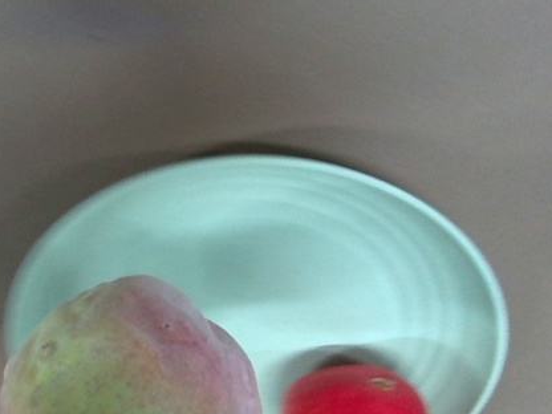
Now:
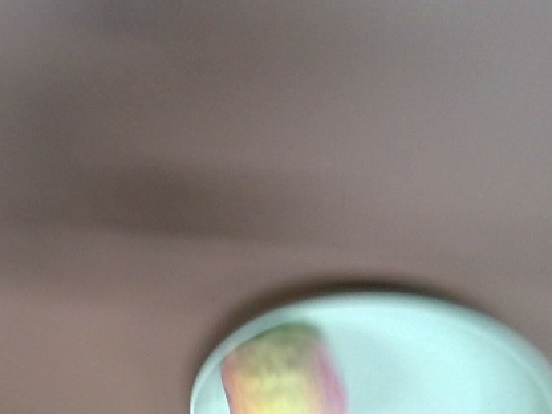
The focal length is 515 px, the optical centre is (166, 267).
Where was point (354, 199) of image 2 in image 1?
[102, 23]
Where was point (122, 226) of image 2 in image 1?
out of view
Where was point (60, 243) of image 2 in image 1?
out of view
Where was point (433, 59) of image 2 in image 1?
out of view
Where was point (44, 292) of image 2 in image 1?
out of view
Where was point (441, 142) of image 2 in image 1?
out of view
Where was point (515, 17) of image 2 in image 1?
out of view
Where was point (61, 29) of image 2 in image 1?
out of view
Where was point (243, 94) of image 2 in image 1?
out of view
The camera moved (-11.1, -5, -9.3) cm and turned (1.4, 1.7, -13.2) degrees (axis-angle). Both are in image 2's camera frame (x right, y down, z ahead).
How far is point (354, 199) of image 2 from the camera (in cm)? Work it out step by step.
Same point in image 1: (102, 23)
Lens distortion: small
Without the rotation = (102, 23) rotated by (-1.4, -1.7, 13.2) degrees = (143, 28)
Parallax in x = 143 - 354 = -211 px
Pixels from centre = 143 - 166 = -23 px
Depth = (focal length * move right - pixels from centre * move ahead) / parallax = (515 * (-11.1) - (-23) * (-9.3)) / (-211) = (-5716.5 - 213.9) / (-211) = -5930.4 / (-211) = 28.1 cm
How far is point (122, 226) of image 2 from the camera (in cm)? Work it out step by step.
Same point in image 1: out of view, so can't triangulate
Depth by eye: about 31.9 cm
